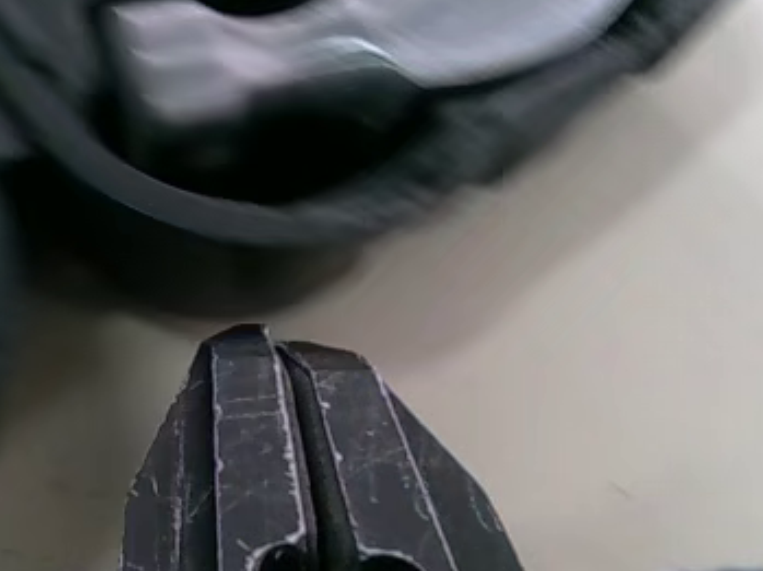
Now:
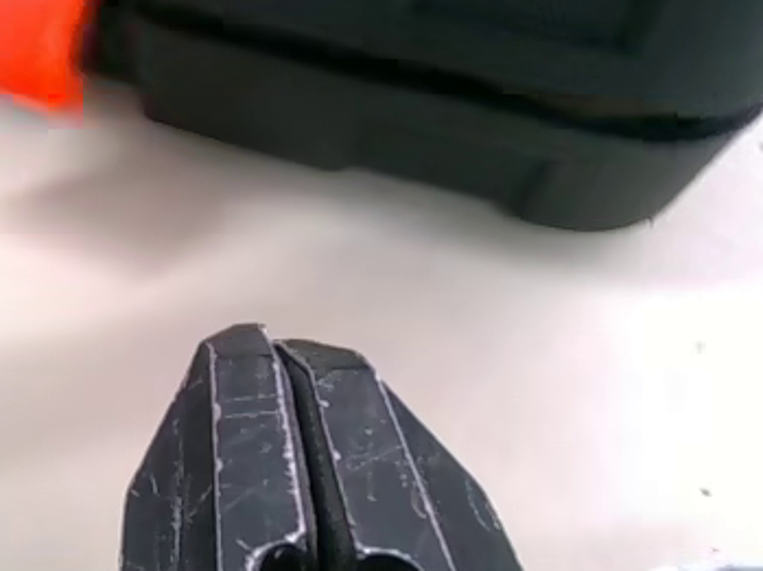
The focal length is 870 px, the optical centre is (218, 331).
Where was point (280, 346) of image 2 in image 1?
on the gripper
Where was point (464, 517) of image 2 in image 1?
on the gripper
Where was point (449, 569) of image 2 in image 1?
on the gripper
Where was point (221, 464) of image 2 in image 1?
on the gripper
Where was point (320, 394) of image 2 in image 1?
on the gripper
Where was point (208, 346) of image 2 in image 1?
on the gripper
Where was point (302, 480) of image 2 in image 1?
on the gripper
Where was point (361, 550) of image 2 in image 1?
on the gripper
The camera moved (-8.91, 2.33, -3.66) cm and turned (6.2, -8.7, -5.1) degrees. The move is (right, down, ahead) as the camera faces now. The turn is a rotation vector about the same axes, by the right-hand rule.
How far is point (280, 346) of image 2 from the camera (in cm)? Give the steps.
Same point in image 1: it moves with the camera, so can't triangulate
Estimated depth ≈ 8.9 cm
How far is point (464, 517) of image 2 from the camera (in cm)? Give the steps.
Same point in image 1: it moves with the camera, so can't triangulate
Estimated depth ≈ 6.7 cm
